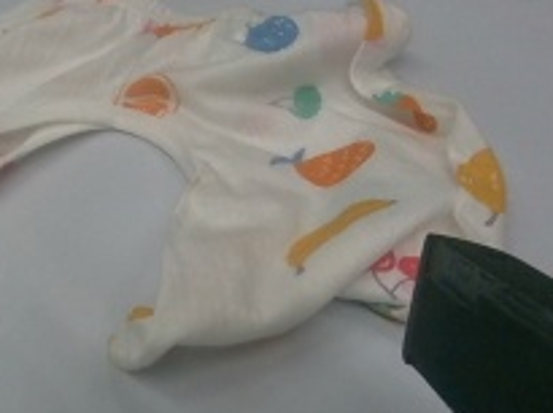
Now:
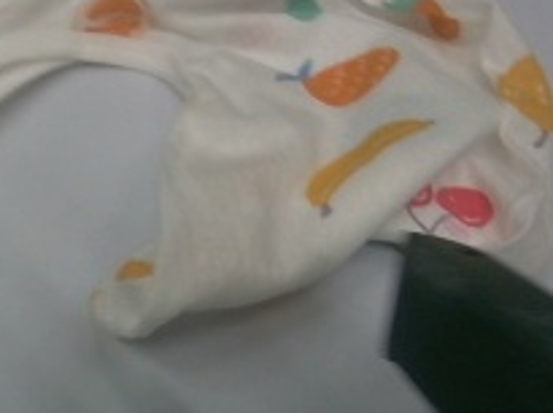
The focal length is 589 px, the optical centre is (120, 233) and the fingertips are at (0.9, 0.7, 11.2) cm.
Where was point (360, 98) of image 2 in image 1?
[340, 181]
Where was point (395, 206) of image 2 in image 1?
[359, 269]
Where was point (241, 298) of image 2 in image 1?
[226, 337]
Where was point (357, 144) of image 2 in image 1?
[333, 218]
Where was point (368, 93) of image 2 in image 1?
[347, 177]
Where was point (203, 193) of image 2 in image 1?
[197, 252]
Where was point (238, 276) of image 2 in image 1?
[223, 318]
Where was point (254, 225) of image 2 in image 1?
[239, 279]
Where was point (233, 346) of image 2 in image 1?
[219, 379]
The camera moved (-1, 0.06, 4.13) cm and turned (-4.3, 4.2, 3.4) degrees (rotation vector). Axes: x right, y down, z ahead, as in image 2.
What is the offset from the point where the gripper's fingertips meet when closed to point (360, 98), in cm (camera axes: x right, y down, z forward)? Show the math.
Match in image 1: (340, 181)
Lens distortion: small
Without the rotation = (340, 181) rotated by (4.3, -4.2, -3.4) degrees = (289, 126)
Disparity in x = 289 - 360 = -71 px
Pixels from centre = 289 - 120 = 169 px
Depth = (focal length · move right - pixels from centre · move ahead) / disparity = (589 · (-1) - 169 · 4.13) / (-71) = (-589 - 697.97) / (-71) = -1286.97 / (-71) = 18.1 cm
Right of the camera = (x - centre x) · depth / focal length = (360 - 120) · 18.1 / 589 = 7.4 cm
Down from the camera = (y - centre y) · depth / focal length = (98 - 233) · 18.1 / 589 = -4.1 cm
Offset = (right, down, depth) - fingertips = (7.4, -4.1, 18.1) - (0.9, 0.7, 11.2) = (6.5, -4.8, 6.9) cm
Would the fingertips close on that exact spot? no
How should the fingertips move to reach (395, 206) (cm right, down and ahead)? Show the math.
Match in image 1: (359, 269)
Lens distortion: small
Without the rotation = (359, 269) rotated by (4.3, -4.2, -3.4) degrees = (310, 212)
Disparity in x = 310 - 395 = -85 px
Pixels from centre = 310 - 120 = 190 px
Depth = (focal length · move right - pixels from centre · move ahead) / disparity = (589 · (-1) - 190 · 4.13) / (-85) = (-589 - 784.7) / (-85) = -1373.7 / (-85) = 16.2 cm
Right of the camera = (x - centre x) · depth / focal length = (395 - 120) · 16.2 / 589 = 7.6 cm
Down from the camera = (y - centre y) · depth / focal length = (206 - 233) · 16.2 / 589 = -0.7 cm
Offset = (right, down, depth) - fingertips = (7.6, -0.7, 16.2) - (0.9, 0.7, 11.2) = (6.7, -1.4, 5.0) cm
Would the fingertips close on that exact spot? no
